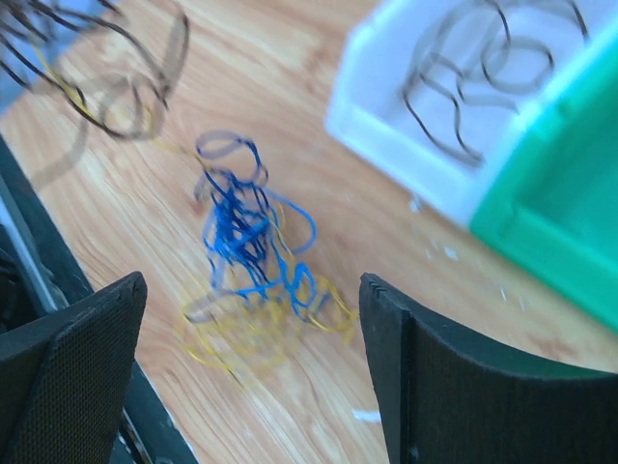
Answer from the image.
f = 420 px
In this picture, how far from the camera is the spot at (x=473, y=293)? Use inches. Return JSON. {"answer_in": 10.3}
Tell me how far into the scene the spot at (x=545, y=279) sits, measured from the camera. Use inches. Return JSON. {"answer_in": 9.0}
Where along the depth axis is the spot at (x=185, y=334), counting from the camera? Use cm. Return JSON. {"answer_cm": 30.3}
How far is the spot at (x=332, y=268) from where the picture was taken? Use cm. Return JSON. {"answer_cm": 29.2}
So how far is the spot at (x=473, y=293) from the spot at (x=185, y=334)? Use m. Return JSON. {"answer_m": 0.200}
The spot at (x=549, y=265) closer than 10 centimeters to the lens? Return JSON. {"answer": false}
